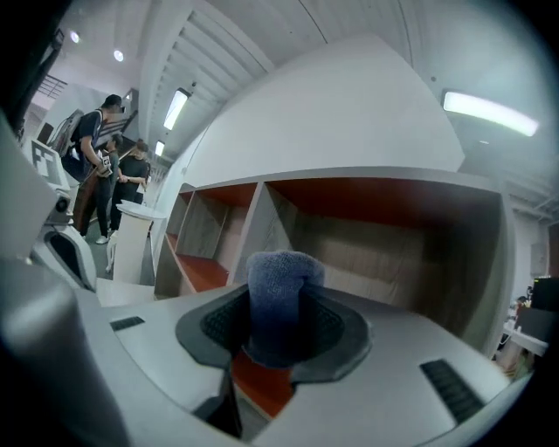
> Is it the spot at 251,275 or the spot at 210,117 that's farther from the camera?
spot at 210,117
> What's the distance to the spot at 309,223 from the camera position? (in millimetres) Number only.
262
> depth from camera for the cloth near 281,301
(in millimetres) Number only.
73
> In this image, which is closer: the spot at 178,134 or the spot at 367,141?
spot at 367,141
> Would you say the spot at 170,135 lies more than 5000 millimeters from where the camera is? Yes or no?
No
